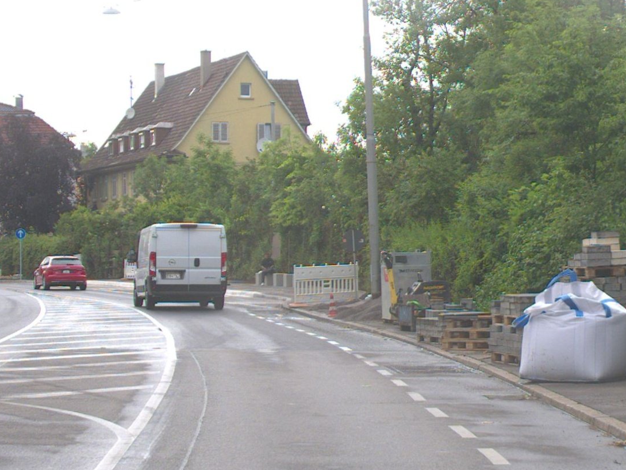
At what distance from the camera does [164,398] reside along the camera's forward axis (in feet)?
65.2

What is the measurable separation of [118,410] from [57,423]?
1.87 metres

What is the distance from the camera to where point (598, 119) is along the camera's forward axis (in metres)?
28.7

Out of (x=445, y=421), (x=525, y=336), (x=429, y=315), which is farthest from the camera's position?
(x=429, y=315)

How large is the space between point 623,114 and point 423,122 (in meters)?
35.0

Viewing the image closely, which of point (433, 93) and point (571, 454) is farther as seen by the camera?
point (433, 93)

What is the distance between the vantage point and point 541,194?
120ft

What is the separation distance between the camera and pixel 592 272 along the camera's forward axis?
24.5 meters

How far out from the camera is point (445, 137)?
2540 inches

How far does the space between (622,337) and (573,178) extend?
9.82 metres

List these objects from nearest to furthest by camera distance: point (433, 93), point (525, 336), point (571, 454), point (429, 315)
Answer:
1. point (571, 454)
2. point (525, 336)
3. point (429, 315)
4. point (433, 93)

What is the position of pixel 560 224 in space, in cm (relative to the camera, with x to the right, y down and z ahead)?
(401, -17, 3177)

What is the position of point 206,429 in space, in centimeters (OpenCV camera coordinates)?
(-89, 162, 1650)

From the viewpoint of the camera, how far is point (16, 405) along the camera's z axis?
1843 centimetres

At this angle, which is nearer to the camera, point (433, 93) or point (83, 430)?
point (83, 430)

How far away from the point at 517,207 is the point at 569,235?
7.50m

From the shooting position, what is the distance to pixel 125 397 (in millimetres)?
19744

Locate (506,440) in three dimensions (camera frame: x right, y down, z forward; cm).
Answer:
(155, 163, 1568)

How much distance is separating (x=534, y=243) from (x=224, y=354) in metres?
6.49

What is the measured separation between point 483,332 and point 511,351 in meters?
4.10

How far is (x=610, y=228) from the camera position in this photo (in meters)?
27.5

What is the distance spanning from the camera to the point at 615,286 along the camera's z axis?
78.8 ft

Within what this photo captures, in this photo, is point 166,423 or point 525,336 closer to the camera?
point 166,423
